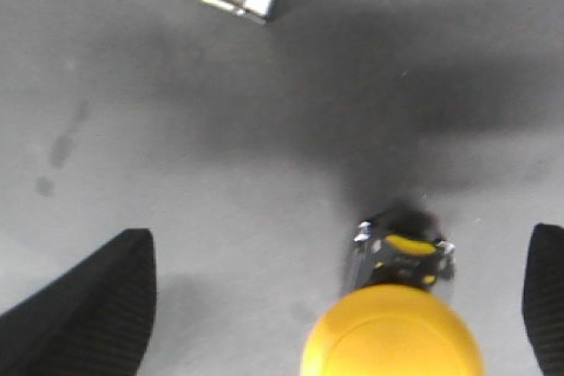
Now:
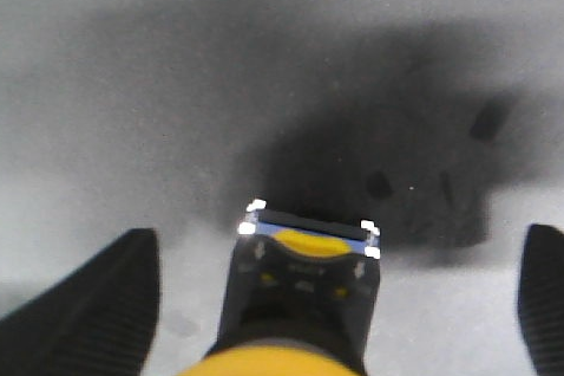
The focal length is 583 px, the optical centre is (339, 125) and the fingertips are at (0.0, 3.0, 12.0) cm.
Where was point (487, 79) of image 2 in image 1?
[535, 142]
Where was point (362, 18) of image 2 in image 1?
[443, 95]
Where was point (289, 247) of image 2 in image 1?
[396, 246]
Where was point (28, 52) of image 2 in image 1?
[218, 119]
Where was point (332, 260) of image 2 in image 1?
[424, 256]
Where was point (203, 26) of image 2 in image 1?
[333, 101]
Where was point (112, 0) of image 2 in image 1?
[274, 84]
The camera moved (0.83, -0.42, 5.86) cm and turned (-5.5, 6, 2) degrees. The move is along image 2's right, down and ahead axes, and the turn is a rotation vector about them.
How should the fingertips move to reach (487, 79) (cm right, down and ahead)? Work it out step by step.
In image 1: (535, 142)
Lens distortion: small, but the point shifts too little to triangulate reliably
Estimated depth ≈ 14.1 cm
Right of the camera = (x - centre x) × depth / focal length = (487 - 339) × 14.1 / 583 = 3.6 cm
Down from the camera = (y - centre y) × depth / focal length = (79 - 125) × 14.1 / 583 = -1.1 cm
From the fingertips = (right, down, depth) - fingertips = (3.6, -1.1, 14.1) - (0.0, 3.0, 12.0) = (3.6, -4.1, 2.1) cm
Between the fingers? no
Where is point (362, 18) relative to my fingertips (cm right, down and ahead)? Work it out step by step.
In image 1: (443, 95)
Lens distortion: small
Without the rotation = (443, 95) rotated by (5.5, -6, -2) degrees = (380, 37)
Disparity in y = 37 - 18 = 19 px
Pixels from centre = 37 - 125 = -88 px
Depth = (focal length × move down - pixels from centre × move ahead) / disparity = (583 × (-0.42) - (-88) × 5.86) / 19 = (-244.86 - (-515.68)) / 19 = 270.82 / 19 = 14.3 cm
Right of the camera = (x - centre x) × depth / focal length = (362 - 339) × 14.3 / 583 = 0.6 cm
Down from the camera = (y - centre y) × depth / focal length = (18 - 125) × 14.3 / 583 = -2.6 cm
From the fingertips = (right, down, depth) - fingertips = (0.6, -2.6, 14.3) - (0.0, 3.0, 12.0) = (0.6, -5.6, 2.3) cm
Between the fingers? no
